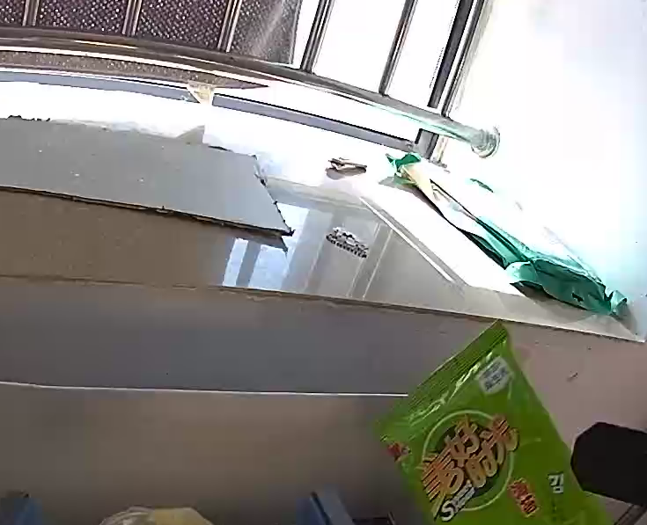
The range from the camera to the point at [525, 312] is 0.511 meters.
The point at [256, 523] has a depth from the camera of 0.307 meters.
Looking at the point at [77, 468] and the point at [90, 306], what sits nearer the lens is the point at [77, 468].
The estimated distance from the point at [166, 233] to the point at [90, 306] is 0.097 meters.
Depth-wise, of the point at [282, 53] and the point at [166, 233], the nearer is the point at [166, 233].
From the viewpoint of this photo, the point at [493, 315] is 0.466 meters away.
